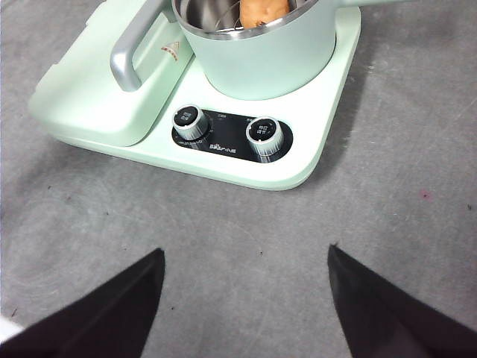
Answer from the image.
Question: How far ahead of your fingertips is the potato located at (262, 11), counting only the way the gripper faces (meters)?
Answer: 0.259

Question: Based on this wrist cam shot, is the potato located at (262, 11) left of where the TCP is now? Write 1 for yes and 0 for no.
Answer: 0

